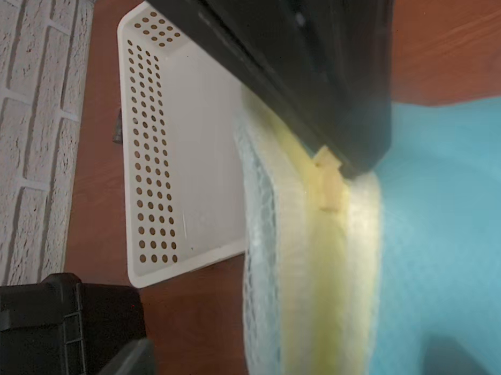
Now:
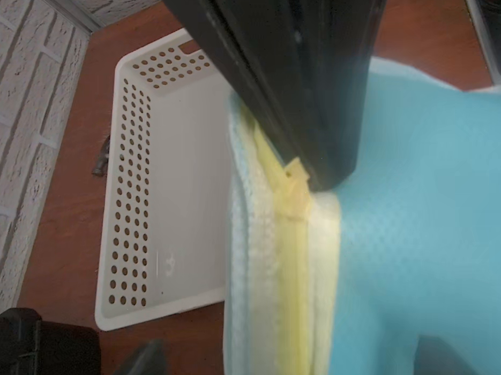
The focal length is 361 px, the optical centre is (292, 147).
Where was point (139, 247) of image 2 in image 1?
[163, 207]
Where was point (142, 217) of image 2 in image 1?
[164, 178]
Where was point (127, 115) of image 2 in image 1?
[136, 78]
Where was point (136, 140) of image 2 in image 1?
[148, 102]
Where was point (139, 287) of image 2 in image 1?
[168, 245]
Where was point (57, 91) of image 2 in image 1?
[70, 64]
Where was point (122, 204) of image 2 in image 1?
[142, 166]
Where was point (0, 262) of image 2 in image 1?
[43, 233]
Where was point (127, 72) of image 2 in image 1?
[129, 33]
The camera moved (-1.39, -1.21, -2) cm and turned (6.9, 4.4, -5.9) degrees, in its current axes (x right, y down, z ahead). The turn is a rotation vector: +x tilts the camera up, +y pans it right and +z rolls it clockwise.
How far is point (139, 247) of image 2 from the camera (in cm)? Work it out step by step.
Same point in image 1: (163, 207)
Lens distortion: small, but non-square pixels can throw off triangulation
Estimated depth ≈ 45.5 cm
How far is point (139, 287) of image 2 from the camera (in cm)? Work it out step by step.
Same point in image 1: (168, 245)
Lens distortion: small, but non-square pixels can throw off triangulation
Estimated depth ≈ 43.6 cm
